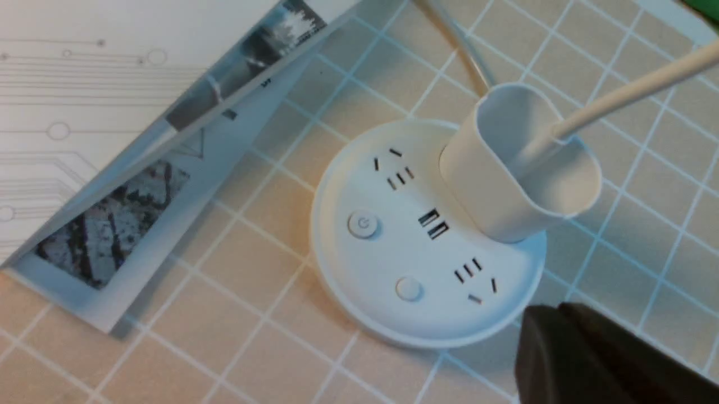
Between the point at (253, 169) and the point at (35, 251), how far is it in mm? Answer in a sentence. I get 121mm.
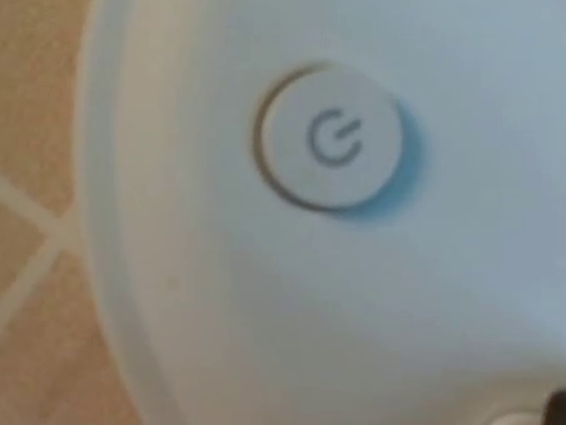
Between the point at (127, 423) and the point at (395, 40), how far is it in mm? Answer in a sentence. I get 64mm.
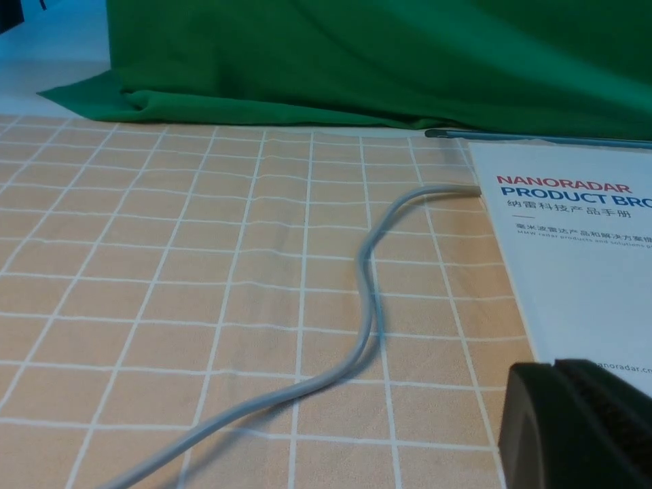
Between the point at (345, 216) and the point at (9, 276), how far is it in mm? Answer in a sentence. I get 207mm.
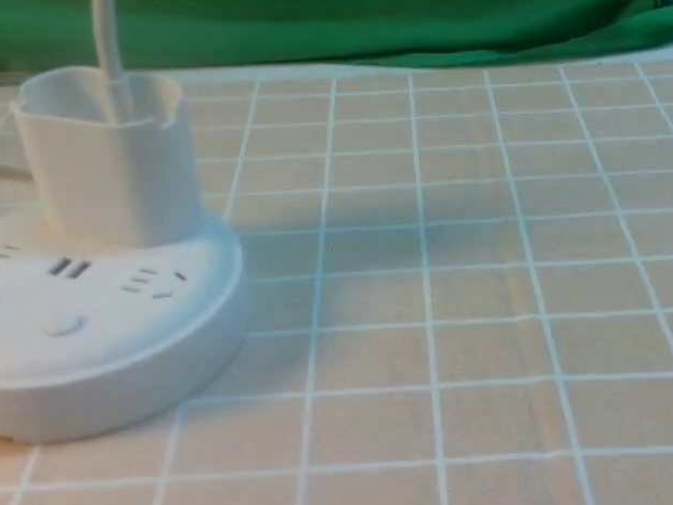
Between the point at (506, 197) and the point at (364, 147), how far is it in mm? Answer in a sentence. I get 95mm.
